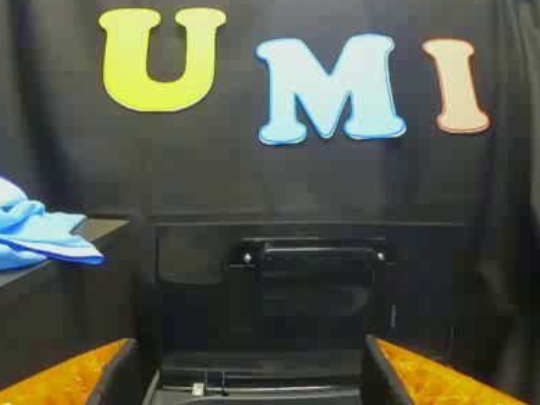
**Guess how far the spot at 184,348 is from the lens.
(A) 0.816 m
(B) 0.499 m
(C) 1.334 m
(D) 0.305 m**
B

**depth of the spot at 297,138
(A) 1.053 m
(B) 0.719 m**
A

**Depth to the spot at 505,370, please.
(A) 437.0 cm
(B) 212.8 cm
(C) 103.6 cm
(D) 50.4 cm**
C

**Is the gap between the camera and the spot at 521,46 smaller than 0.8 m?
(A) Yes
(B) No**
B

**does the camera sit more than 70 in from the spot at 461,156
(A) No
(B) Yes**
A

